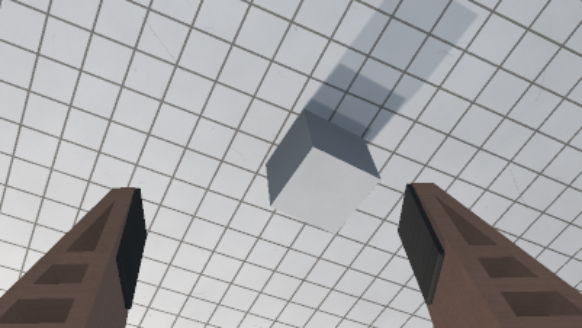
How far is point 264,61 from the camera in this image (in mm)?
245

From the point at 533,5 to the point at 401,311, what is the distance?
0.629 ft

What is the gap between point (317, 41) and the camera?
0.242 meters

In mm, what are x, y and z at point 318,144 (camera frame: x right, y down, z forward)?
(12, -8, 235)

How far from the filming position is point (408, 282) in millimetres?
330

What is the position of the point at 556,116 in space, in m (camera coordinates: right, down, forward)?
(0.128, -0.023, 0.276)

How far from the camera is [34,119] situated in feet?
0.813

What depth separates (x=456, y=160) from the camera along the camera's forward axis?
0.934ft

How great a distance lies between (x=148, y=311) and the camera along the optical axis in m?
0.325

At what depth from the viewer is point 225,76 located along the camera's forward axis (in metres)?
0.247

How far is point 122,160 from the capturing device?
0.265 meters
